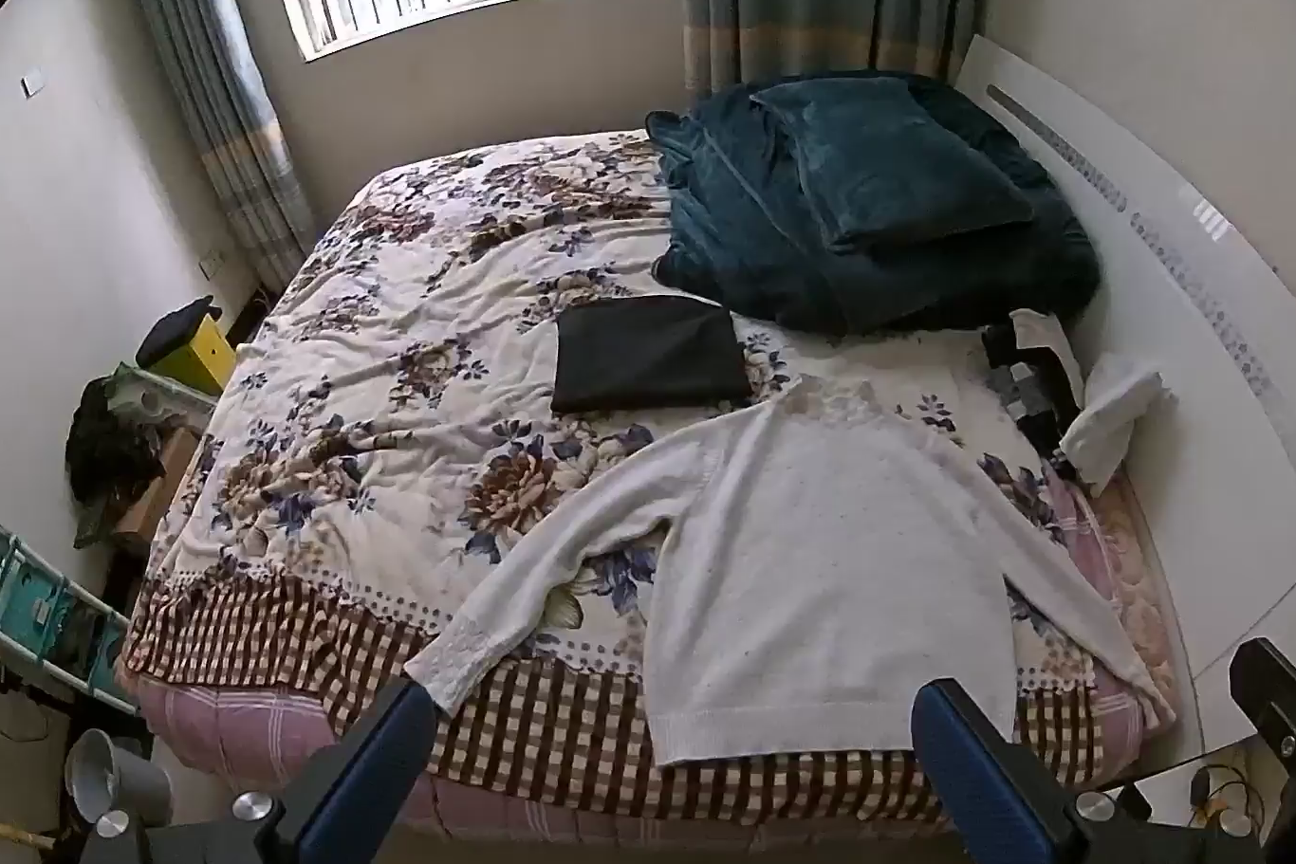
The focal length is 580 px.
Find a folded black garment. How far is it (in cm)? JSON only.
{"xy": [652, 354], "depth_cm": 90.2}
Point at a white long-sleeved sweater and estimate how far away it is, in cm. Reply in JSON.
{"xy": [818, 570], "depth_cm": 70.4}
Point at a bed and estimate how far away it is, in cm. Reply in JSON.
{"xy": [362, 399], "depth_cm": 91.2}
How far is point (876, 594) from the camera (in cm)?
67.9
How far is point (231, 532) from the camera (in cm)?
77.6
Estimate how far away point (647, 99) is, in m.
1.521
